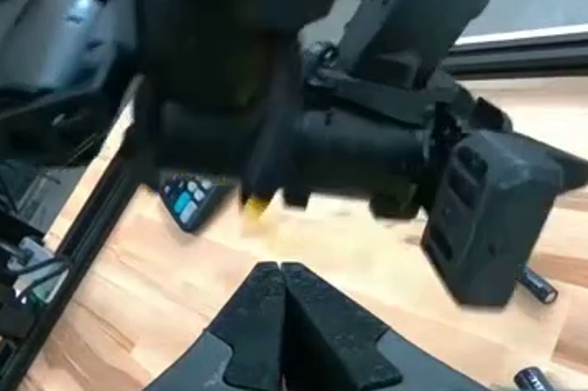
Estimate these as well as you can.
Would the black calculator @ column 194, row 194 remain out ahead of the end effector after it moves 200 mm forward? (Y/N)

Y

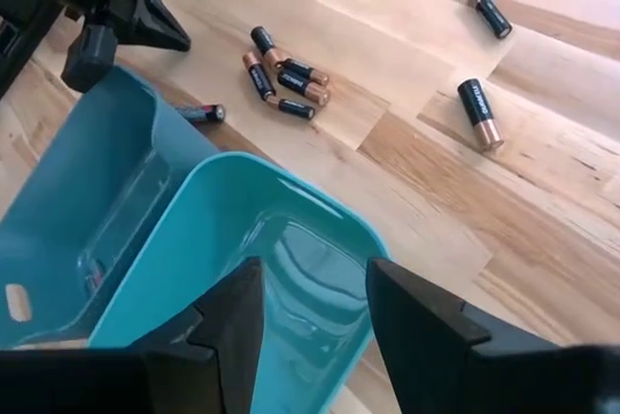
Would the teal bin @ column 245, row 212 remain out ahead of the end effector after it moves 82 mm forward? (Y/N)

Y

